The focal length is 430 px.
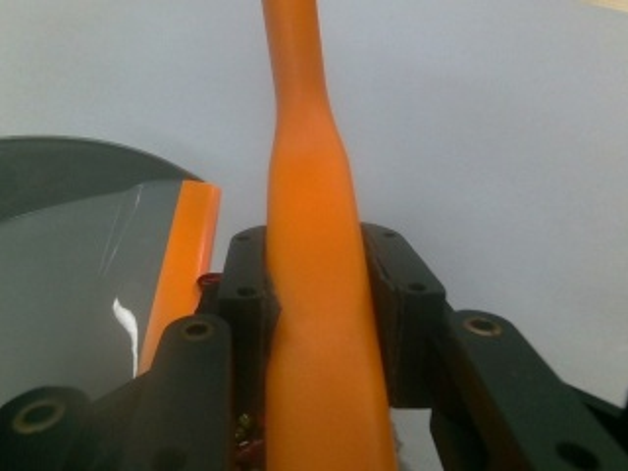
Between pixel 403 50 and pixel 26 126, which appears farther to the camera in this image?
pixel 403 50

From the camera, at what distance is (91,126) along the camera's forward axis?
215 millimetres

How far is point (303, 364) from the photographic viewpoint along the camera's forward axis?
0.077 metres

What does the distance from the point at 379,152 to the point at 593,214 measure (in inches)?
3.71

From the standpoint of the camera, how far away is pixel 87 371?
13.1cm

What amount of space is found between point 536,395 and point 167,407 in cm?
4.7

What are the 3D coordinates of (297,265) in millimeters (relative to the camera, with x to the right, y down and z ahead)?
(-4, 6, 90)

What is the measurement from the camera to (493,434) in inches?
2.13

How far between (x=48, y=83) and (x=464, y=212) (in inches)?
9.40

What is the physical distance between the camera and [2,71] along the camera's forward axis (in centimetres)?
24.3

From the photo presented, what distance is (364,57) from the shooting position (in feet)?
0.848

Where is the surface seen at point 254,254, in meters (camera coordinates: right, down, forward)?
(-0.013, 0.004, 0.093)

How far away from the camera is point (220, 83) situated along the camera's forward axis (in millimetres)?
240

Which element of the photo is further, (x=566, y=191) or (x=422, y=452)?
(x=566, y=191)

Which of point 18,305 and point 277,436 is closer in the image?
point 277,436

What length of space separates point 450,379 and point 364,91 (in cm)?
19.8

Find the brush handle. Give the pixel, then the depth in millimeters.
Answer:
(311, 256), 91 millimeters

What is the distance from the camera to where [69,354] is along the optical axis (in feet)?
0.446
